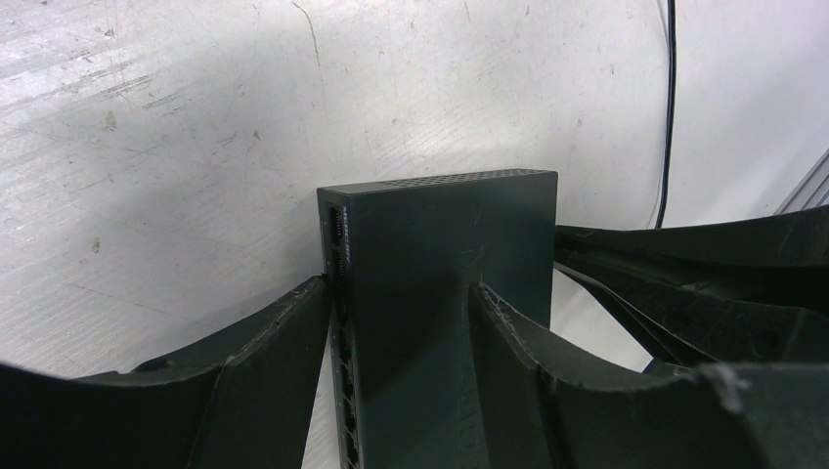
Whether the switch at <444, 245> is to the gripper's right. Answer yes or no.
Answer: Yes.
